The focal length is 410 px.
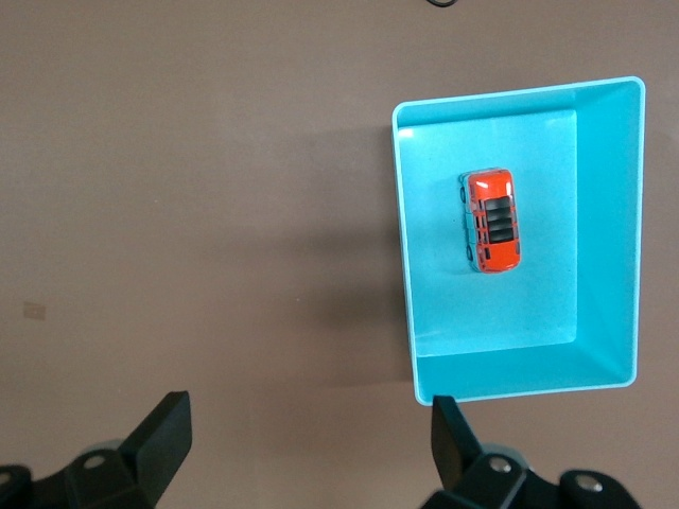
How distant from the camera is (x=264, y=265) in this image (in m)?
0.52

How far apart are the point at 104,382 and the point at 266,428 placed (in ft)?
0.75

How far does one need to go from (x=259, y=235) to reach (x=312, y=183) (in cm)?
9.3

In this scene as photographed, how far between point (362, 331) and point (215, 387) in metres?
0.21

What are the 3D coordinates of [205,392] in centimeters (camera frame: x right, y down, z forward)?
(-18.5, 18.5, 55.4)

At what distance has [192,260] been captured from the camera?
52.2cm

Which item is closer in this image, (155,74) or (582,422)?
(155,74)

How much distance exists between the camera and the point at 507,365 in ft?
1.64

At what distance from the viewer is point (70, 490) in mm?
97

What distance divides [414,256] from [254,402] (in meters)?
0.29

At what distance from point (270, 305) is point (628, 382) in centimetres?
41.3

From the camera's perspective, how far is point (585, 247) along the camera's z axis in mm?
491

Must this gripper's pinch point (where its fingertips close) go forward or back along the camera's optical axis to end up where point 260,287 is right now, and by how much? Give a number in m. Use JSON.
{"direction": "forward", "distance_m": 0.363}

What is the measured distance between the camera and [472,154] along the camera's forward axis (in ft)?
1.62

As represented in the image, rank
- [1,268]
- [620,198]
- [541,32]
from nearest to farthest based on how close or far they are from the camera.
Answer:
[620,198] → [541,32] → [1,268]

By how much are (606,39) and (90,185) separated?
0.64 metres

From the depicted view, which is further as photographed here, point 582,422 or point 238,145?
point 582,422

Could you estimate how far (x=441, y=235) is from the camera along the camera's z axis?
1.681ft

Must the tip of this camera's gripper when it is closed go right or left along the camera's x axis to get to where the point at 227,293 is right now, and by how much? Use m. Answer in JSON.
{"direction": "left", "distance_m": 0.137}

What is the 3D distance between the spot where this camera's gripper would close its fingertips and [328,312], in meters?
0.37

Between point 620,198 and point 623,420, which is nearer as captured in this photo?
point 620,198

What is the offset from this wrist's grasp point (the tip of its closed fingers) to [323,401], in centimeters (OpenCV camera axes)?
(-1.5, 13.7, 39.1)

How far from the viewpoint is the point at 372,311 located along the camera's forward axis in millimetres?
531

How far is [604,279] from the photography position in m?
0.46

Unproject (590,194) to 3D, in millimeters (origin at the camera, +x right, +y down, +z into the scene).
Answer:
(285, -71, 467)

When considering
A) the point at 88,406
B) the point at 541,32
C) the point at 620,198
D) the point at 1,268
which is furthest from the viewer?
the point at 88,406

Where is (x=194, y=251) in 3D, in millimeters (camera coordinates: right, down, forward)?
(-187, -5, 520)
